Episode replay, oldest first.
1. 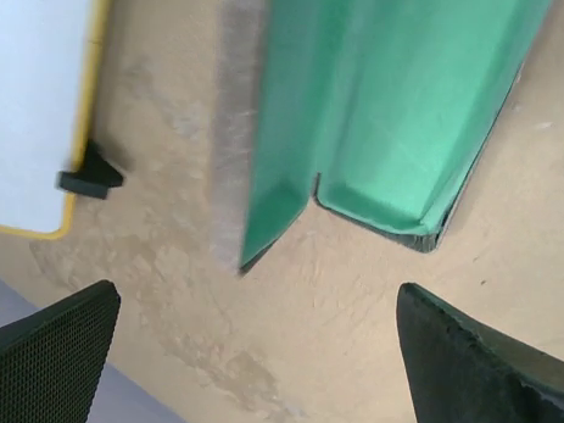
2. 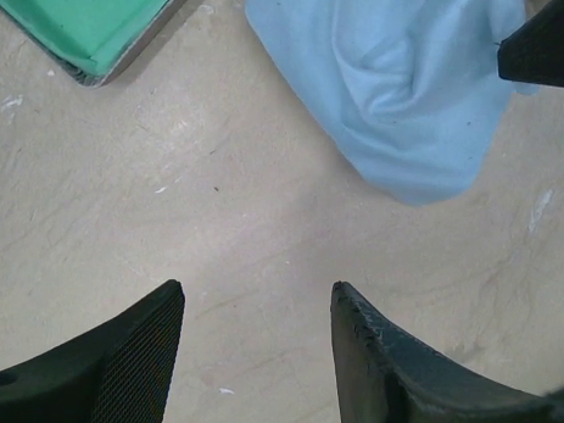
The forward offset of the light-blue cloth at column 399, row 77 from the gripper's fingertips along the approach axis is 3.7 inches.
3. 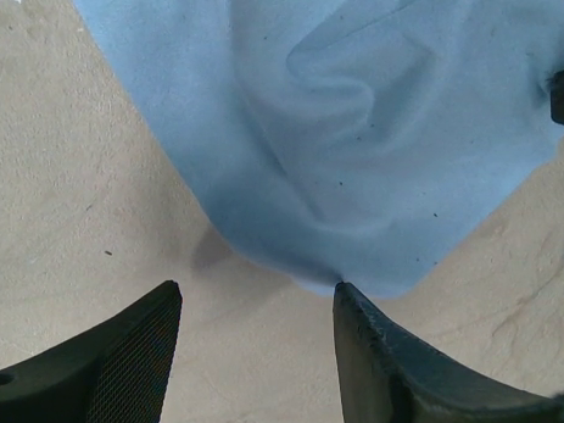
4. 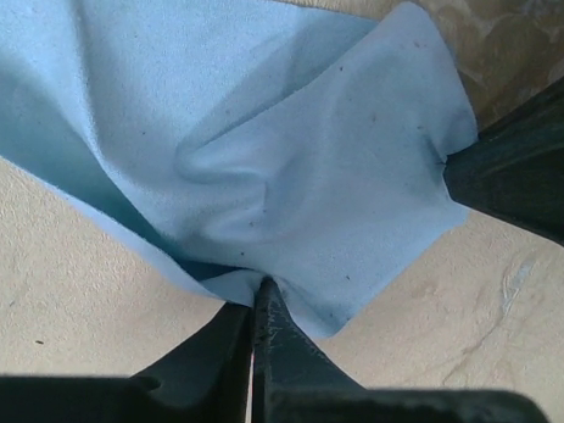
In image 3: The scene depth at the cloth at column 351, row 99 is 4.9 inches.
